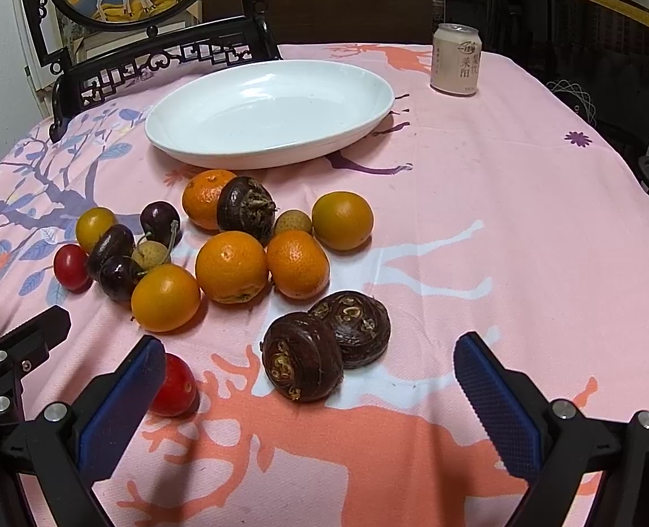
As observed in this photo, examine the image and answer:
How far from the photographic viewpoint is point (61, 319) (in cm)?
12.9

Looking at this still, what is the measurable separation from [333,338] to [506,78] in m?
0.517

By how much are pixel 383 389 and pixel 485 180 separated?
19.3cm

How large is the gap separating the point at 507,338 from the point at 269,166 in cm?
20.3

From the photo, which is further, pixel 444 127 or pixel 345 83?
pixel 345 83

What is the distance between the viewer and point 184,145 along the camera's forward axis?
1.012 feet

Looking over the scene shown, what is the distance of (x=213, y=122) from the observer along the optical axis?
0.343 meters

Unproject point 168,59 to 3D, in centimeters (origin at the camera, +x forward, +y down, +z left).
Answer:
(44.7, -32.4, 25.0)

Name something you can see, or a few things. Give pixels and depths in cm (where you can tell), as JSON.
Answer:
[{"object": "empty white plate", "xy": [372, 107]}, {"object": "drink can", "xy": [456, 60], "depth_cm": 35.3}]

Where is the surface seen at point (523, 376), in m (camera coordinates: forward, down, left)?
(0.081, 0.032, -0.055)

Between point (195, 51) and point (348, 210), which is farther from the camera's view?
point (195, 51)

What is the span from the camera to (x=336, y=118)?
33.5 cm

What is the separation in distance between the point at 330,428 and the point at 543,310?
0.446 feet

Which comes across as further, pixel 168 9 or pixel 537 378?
pixel 168 9

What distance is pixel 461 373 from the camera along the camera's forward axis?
0.108m

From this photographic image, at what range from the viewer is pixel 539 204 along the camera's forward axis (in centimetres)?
23.4

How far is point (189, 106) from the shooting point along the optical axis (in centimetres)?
35.8

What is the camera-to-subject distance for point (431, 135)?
311 mm
